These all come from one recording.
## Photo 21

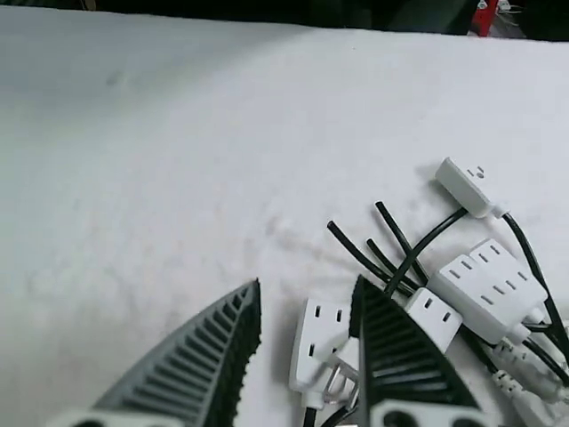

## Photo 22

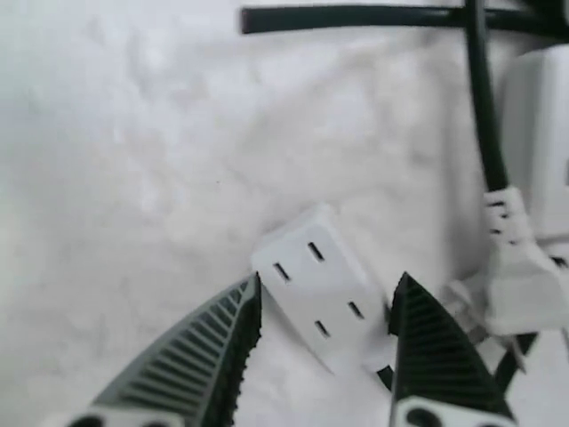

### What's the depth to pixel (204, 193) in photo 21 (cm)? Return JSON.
{"answer_cm": 25.6}

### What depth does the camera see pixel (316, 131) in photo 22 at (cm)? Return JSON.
{"answer_cm": 11.5}

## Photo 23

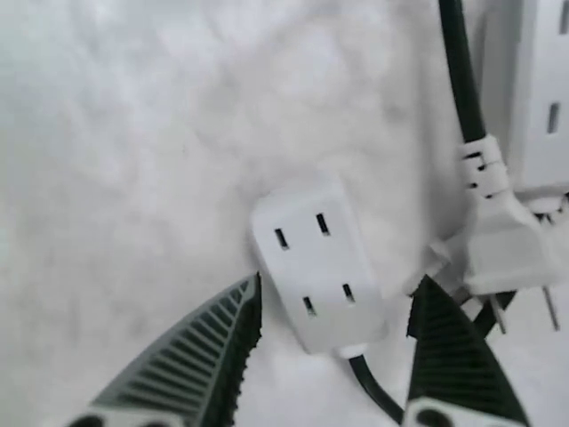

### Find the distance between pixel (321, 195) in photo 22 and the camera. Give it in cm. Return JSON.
{"answer_cm": 12.1}

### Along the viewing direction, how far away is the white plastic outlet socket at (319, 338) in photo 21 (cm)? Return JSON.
{"answer_cm": 20.7}

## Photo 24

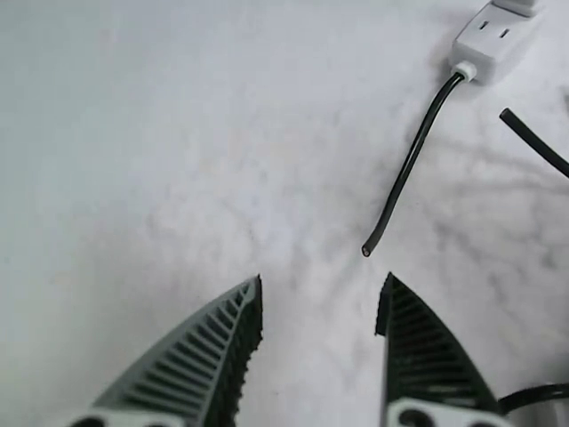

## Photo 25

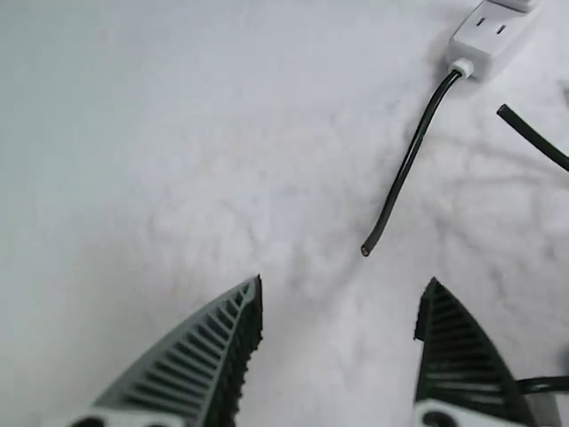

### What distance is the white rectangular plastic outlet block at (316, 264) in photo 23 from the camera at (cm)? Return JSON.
{"answer_cm": 11.7}

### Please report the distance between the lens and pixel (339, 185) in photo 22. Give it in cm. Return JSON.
{"answer_cm": 11.9}

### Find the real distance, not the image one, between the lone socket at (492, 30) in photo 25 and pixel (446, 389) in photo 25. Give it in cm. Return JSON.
{"answer_cm": 17.7}

